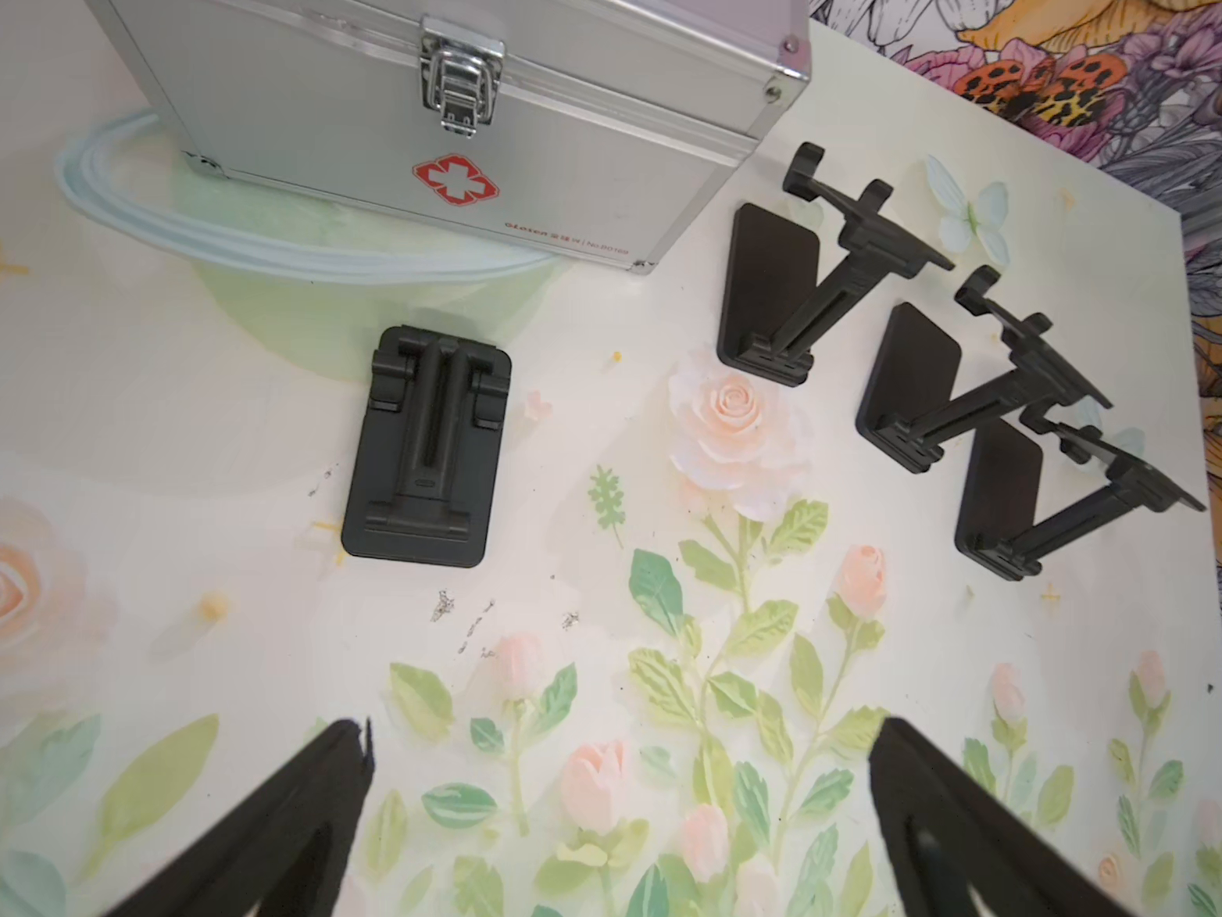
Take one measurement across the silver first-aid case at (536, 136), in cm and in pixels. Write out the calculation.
Physical size ≈ 26.5 cm
Endpoints: (175, 136), (762, 136)
Size in pixels = 762 - 175 = 587 px
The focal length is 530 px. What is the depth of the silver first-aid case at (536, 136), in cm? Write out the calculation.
Distance from the camera = focal length · physical size / size in pixels = 530 · 26.5 / 587 = 23.9 cm
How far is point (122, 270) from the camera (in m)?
0.25
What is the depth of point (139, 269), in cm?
25.5
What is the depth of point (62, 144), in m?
0.25
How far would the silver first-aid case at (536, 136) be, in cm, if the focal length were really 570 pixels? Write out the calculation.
Distance from the camera = focal length · physical size / size in pixels = 570 · 26.5 / 587 = 25.7 cm
